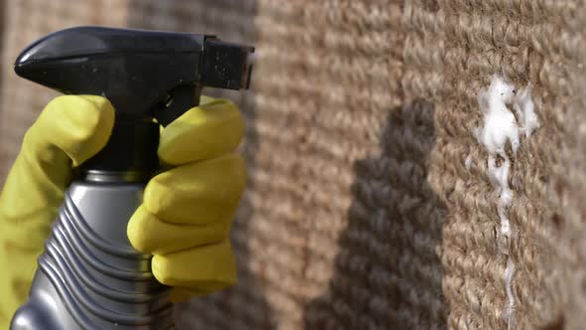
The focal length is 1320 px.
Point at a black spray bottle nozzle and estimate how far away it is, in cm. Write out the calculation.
Pixel: (136, 67)
Edges: (15, 63), (249, 73)
Apparent span = √((249 - 15)² + (73 - 63)²) = 234 px
True span ≈ 10.1 cm
Distance = focal length · true span / apparent span = 1320 · 10.1 / 234 = 57.0 cm
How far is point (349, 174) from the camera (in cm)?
66.4
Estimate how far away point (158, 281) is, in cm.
57.9
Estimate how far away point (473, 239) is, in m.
0.572
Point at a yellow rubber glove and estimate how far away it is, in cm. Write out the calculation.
Pixel: (194, 201)
Edges: (178, 300), (212, 99)
Apparent span = √((212 - 178)² + (300 - 99)²) = 204 px
True span ≈ 9.0 cm
Distance = focal length · true span / apparent span = 1320 · 9.0 / 204 = 58.2 cm
